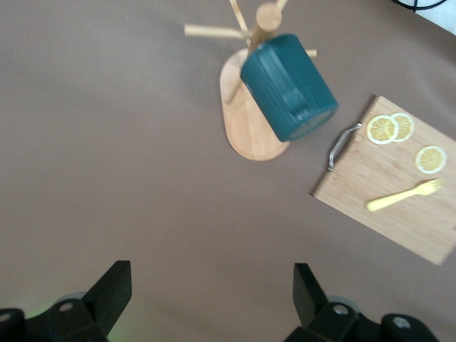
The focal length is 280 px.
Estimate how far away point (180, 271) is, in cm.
63.9
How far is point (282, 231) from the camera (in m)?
0.615
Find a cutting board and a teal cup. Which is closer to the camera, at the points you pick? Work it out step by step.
Cutting board: pixel (371, 171), depth ≈ 56.8 cm
Teal cup: pixel (287, 87), depth ≈ 28.0 cm
Depths: 28.0 < 56.8
Closer: teal cup
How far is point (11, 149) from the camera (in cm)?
58.4
